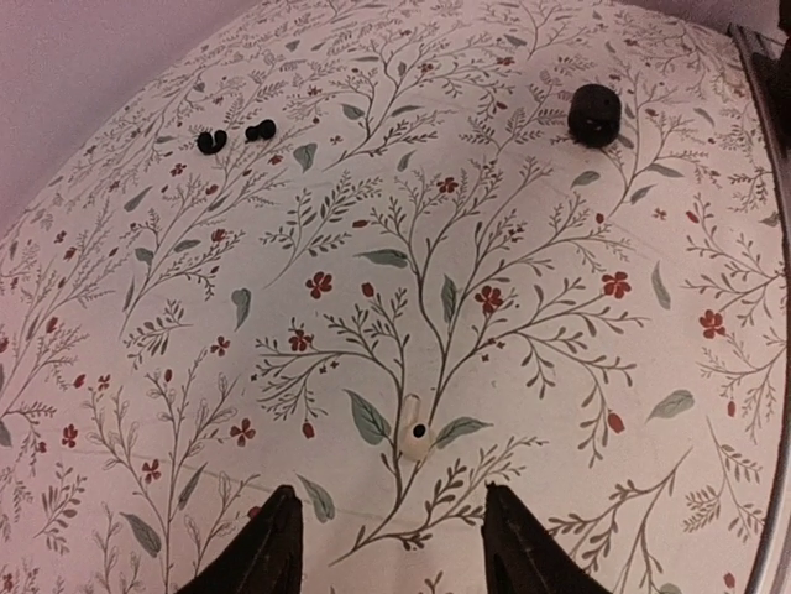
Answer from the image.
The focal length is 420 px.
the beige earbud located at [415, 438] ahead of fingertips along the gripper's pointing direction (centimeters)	8
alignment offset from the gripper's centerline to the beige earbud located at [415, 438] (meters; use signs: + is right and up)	(0.01, -0.05)
